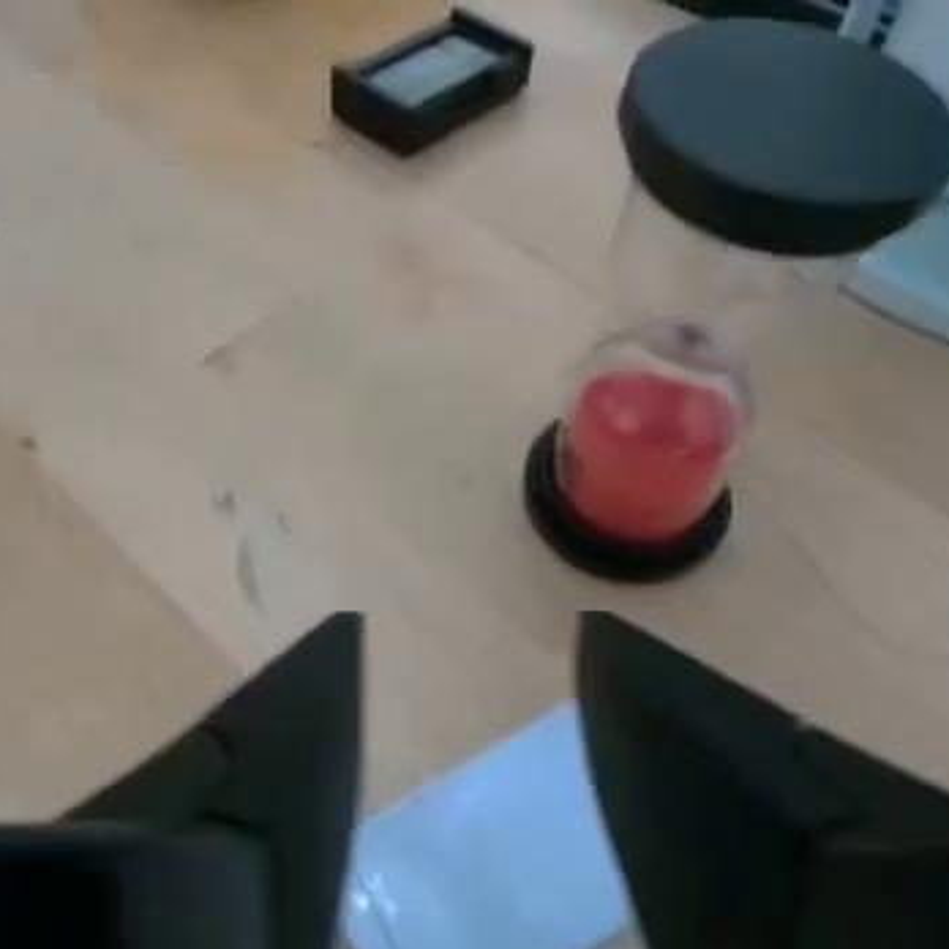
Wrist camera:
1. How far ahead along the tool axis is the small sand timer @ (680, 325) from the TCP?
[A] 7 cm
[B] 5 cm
B
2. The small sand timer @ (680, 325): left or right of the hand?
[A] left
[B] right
B
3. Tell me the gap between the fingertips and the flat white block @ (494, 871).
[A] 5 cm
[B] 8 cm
A
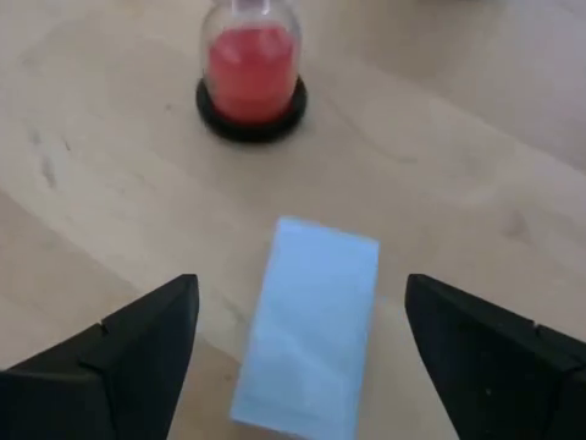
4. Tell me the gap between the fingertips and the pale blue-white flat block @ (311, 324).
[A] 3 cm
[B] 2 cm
B
